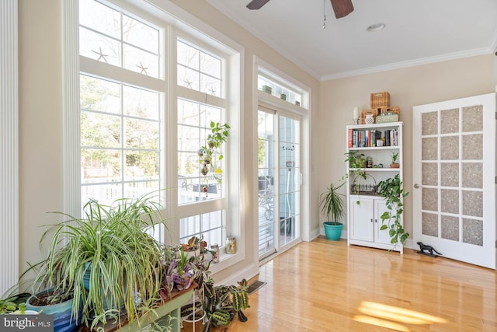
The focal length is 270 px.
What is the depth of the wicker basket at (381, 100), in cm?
418.8
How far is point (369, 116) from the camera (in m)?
4.25
